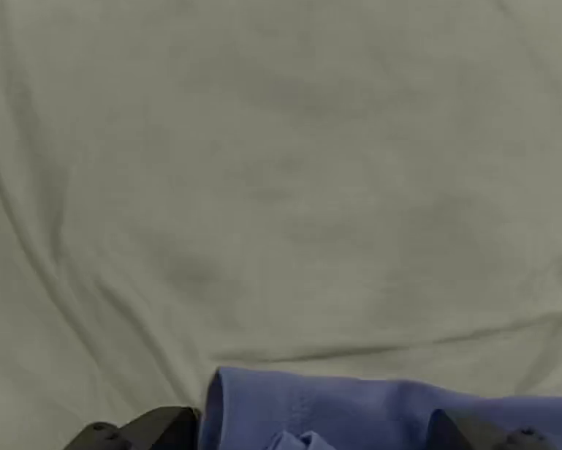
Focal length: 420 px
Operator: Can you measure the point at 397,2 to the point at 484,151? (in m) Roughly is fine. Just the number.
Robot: 0.10
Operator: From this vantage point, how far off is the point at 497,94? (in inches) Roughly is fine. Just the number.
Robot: 6
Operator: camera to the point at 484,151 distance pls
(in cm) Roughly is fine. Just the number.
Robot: 14
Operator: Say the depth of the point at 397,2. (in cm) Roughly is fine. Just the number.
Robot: 18
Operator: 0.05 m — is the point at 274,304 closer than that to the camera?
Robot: No.
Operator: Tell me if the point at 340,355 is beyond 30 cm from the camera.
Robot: No.
